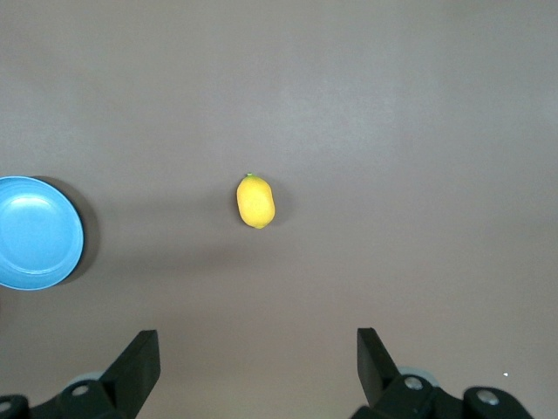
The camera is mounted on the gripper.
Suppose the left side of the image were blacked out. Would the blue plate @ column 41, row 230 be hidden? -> Yes.
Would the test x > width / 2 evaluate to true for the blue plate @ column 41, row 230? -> No.
